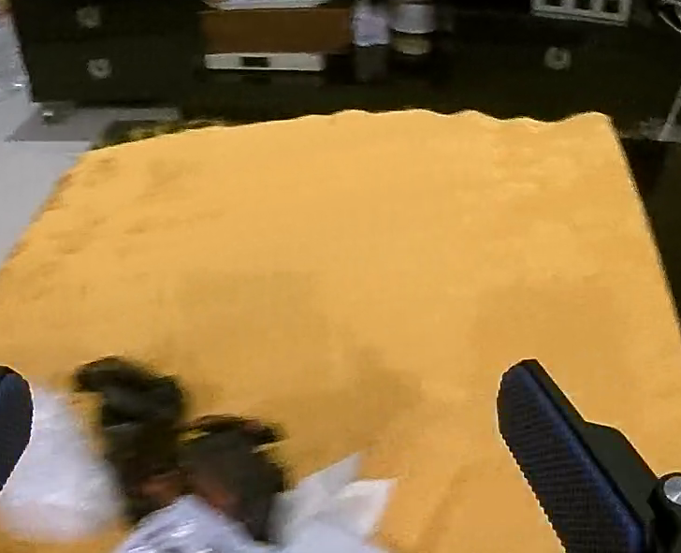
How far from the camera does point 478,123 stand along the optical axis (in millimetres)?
593

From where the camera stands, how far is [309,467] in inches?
12.12

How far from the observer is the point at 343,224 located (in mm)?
465

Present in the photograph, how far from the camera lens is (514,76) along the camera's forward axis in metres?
1.195

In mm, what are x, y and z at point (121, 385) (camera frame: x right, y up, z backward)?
(-117, -62, -293)

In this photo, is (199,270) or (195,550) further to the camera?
(199,270)

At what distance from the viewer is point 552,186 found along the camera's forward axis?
506mm

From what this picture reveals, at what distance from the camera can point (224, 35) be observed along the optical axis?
1.294 metres

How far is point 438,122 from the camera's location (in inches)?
23.38

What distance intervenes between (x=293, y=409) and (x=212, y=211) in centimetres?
21.1

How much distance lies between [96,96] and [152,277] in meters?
1.170

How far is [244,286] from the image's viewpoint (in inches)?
16.23

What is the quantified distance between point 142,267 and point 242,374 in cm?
13.5

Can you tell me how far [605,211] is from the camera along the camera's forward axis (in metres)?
0.473

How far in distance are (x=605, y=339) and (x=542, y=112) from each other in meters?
1.008

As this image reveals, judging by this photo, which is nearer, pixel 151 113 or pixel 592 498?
pixel 592 498

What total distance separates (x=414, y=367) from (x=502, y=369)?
0.186 ft

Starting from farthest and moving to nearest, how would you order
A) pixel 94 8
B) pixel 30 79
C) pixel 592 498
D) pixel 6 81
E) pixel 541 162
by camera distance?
pixel 6 81 → pixel 30 79 → pixel 94 8 → pixel 541 162 → pixel 592 498

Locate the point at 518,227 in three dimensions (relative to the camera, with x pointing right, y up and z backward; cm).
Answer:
(14.8, 3.7, -46.0)

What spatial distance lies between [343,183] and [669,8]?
1.142m

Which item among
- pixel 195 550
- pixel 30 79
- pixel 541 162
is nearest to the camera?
pixel 195 550

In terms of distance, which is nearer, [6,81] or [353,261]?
[353,261]

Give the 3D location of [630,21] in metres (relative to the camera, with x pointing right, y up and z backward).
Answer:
(0.676, 0.545, -1.097)
